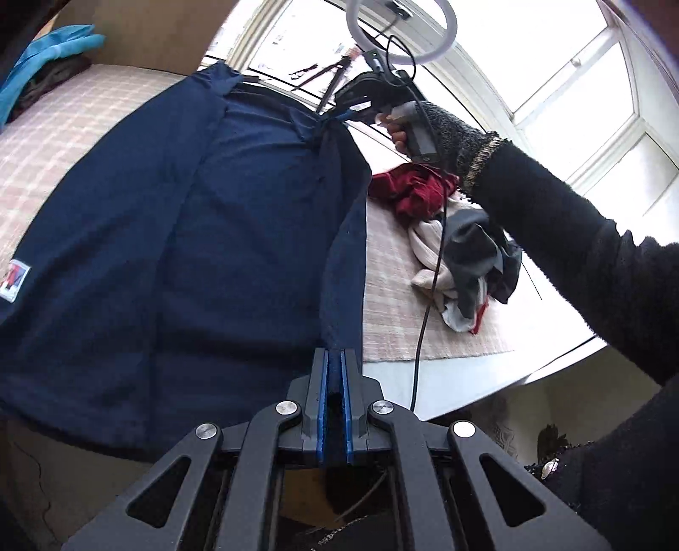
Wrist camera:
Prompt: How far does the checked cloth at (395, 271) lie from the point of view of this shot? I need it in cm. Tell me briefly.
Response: Seen from the camera, the checked cloth at (395, 271) lies at a depth of 37.7 centimeters.

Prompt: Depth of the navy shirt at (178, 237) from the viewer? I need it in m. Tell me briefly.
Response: In camera coordinates, the navy shirt at (178, 237) has a depth of 0.184 meters.

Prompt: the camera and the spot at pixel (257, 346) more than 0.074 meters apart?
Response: yes

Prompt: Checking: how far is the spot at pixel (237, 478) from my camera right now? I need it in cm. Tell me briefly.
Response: From the lens, the spot at pixel (237, 478) is about 4.6 centimeters away.

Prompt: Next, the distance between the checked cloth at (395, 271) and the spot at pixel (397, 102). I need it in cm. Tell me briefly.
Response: The checked cloth at (395, 271) and the spot at pixel (397, 102) are 23.8 centimeters apart.

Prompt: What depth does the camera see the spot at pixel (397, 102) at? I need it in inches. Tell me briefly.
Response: The distance from the camera to the spot at pixel (397, 102) is 10.0 inches.

